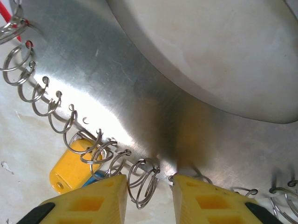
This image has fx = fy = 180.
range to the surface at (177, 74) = 9.1 cm
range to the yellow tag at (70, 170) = 11.5 cm
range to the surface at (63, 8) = 9.0 cm
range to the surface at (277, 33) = 7.8 cm
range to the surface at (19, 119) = 11.5 cm
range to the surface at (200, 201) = 7.1 cm
